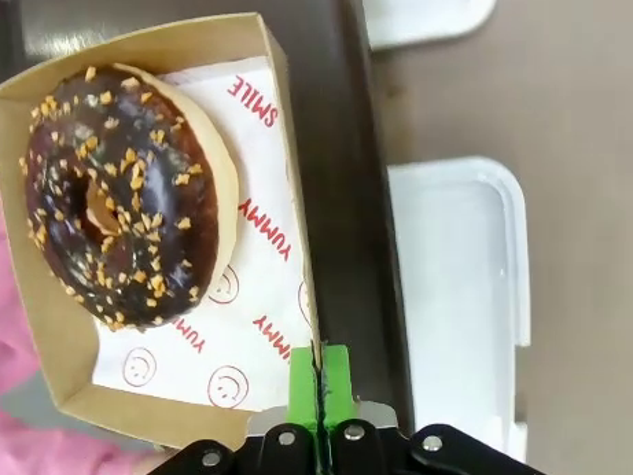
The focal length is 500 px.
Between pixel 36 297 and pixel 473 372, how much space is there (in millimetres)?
427

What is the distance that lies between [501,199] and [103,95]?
35.6cm

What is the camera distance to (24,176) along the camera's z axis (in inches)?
6.76

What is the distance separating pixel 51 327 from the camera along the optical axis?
189 mm

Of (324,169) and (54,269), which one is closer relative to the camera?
(54,269)

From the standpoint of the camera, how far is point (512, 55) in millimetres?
394

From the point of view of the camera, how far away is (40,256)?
181 mm

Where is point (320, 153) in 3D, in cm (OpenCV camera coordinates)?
(0.2, -4.3, 25.0)

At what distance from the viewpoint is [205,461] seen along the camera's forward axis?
0.095 m

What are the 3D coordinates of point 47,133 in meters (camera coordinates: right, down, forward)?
(-0.089, -0.034, 0.146)

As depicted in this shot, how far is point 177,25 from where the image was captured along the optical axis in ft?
0.449

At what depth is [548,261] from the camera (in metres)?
0.437

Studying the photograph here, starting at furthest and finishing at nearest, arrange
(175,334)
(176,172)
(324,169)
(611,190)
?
1. (611,190)
2. (324,169)
3. (175,334)
4. (176,172)

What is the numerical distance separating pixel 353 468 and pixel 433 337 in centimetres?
41.5

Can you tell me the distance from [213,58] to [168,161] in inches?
1.74

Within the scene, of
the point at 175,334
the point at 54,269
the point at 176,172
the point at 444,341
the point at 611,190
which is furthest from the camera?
the point at 444,341

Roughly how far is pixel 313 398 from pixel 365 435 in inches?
0.85

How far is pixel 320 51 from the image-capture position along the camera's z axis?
0.237m

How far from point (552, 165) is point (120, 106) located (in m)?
0.387

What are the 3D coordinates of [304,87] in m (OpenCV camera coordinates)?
(-0.006, -0.076, 0.244)

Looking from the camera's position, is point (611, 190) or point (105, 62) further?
point (611, 190)

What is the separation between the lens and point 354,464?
9.2 centimetres
